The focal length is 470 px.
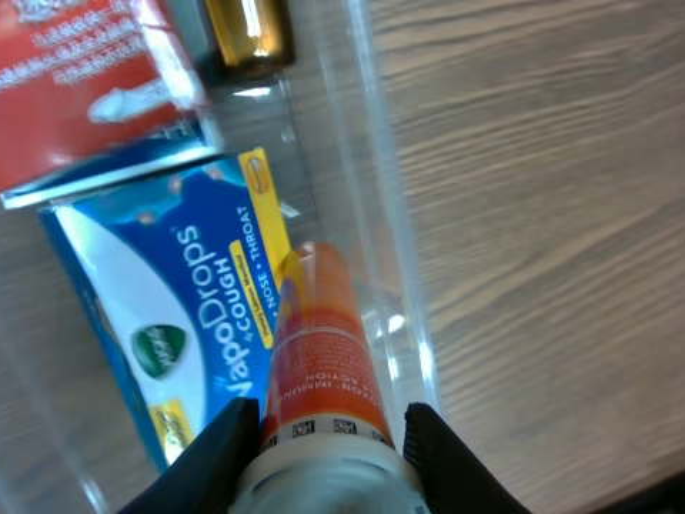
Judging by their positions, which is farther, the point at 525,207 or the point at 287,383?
the point at 525,207

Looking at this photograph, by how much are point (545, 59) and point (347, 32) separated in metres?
0.099

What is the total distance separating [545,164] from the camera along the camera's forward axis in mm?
242

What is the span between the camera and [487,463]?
29.2 cm

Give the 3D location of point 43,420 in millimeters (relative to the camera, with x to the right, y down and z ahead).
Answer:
(-148, 81, 223)

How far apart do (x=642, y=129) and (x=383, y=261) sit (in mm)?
156

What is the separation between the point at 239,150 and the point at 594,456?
298 millimetres

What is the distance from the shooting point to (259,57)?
0.146 meters

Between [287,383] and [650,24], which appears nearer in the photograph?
[287,383]

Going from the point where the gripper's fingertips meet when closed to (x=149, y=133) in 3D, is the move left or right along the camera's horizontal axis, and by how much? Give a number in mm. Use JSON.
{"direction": "left", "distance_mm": 53}

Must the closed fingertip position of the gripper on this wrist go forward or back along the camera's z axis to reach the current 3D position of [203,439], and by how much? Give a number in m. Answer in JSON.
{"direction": "back", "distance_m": 0.022}

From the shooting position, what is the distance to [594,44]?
22.9cm

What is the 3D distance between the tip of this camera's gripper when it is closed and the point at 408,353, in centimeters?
16.8

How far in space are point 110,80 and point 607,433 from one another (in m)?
0.340

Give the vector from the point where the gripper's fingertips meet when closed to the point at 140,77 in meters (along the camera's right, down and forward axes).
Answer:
(-0.051, -0.083, 0.028)

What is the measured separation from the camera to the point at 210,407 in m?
0.199

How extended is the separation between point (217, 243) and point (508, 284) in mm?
160

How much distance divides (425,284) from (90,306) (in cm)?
15.9

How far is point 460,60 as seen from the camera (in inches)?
8.56

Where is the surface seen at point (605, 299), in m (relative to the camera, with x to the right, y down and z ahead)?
(0.154, 0.025, 0.274)

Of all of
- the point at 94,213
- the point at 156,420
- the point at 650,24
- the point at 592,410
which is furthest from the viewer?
the point at 592,410

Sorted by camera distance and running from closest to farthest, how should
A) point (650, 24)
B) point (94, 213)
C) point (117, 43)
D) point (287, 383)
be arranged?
point (287, 383) → point (117, 43) → point (94, 213) → point (650, 24)

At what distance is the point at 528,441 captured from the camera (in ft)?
0.963

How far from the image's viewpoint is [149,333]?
0.606 ft

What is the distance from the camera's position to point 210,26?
14.1 cm

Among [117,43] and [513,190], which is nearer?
[117,43]

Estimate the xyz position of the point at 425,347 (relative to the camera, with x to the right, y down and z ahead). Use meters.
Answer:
(0.046, 0.050, 0.258)
